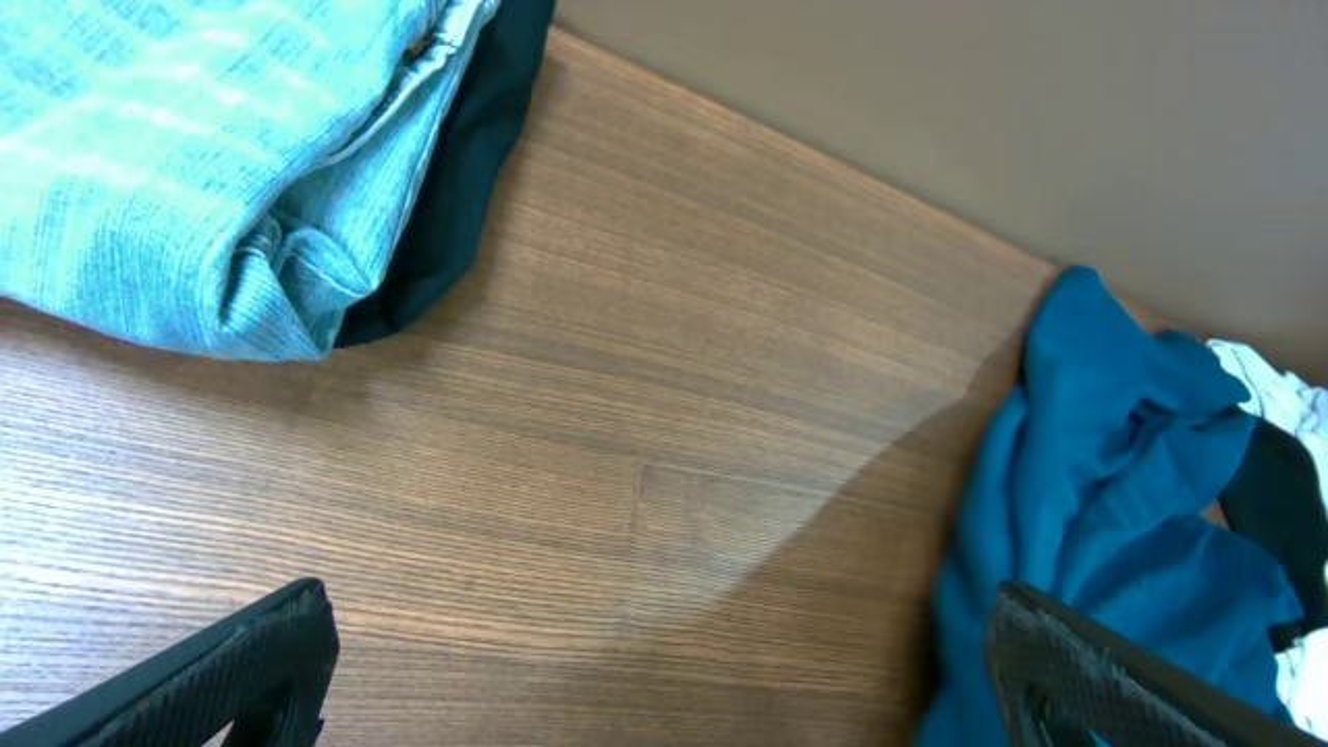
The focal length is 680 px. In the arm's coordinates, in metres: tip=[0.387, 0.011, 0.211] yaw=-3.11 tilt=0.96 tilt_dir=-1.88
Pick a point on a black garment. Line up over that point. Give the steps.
Black garment: pixel (486, 115)
Where the gripper would land: (427, 653)
Offset right in the picture ≈ -0.014 m (measured in the arm's xy plane; from this camera angle, the point appears right of the landing spot)
Offset up in the picture ≈ 0.252 m
Picture right, in the arm's axes = (cos(yaw), sin(yaw)) = (cos(-3.11), sin(-3.11)) = (-1.000, -0.032)
Picture up, in the arm's axes = (-sin(yaw), cos(yaw)) = (0.032, -1.000)
Move = offset right * picture right + offset up * picture up = -0.014 * (-1.000, -0.032) + 0.252 * (0.032, -1.000) = (0.022, -0.252) m
New position = tip + move = (0.387, 0.011) + (0.022, -0.252) = (0.409, -0.241) m
Length of the move = sqrt(0.022^2 + (-0.252)^2) = 0.253 m
Lined up to begin with (within 0.02 m)? 0.253 >= 0.02, so no
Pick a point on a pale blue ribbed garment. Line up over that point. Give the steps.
Pale blue ribbed garment: pixel (218, 125)
Where the gripper would land: (427, 653)
Offset right in the picture ≈ -0.104 m
Offset up in the picture ≈ 0.156 m
Picture right, in the arm's axes = (cos(yaw), sin(yaw)) = (cos(-3.11), sin(-3.11)) = (-1.000, -0.032)
Picture up, in the arm's axes = (-sin(yaw), cos(yaw)) = (0.032, -1.000)
Move = offset right * picture right + offset up * picture up = -0.104 * (-1.000, -0.032) + 0.156 * (0.032, -1.000) = (0.109, -0.153) m
New position = tip + move = (0.387, 0.011) + (0.109, -0.153) = (0.496, -0.142) m
Length of the move = sqrt(0.109^2 + (-0.153)^2) = 0.188 m
Lined up to begin with (within 0.02 m)? 0.188 >= 0.02, so no
